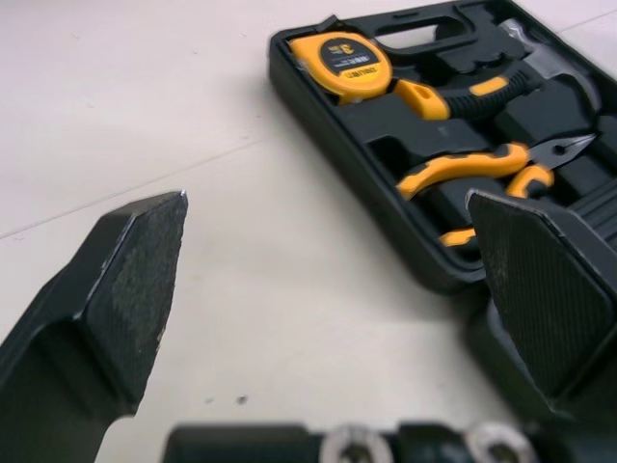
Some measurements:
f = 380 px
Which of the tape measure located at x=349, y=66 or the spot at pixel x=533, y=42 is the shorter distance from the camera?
the tape measure located at x=349, y=66
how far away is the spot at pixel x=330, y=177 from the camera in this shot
9.0 inches
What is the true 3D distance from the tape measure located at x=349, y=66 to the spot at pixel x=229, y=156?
3.6 inches
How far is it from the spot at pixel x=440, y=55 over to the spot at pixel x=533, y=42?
3.4 inches
